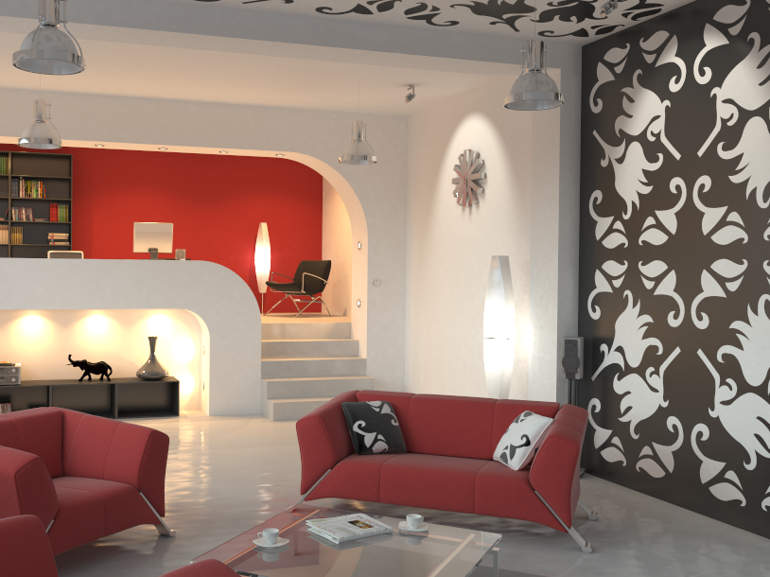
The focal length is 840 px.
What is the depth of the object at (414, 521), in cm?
432.3
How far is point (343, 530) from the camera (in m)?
4.271
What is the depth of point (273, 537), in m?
4.024
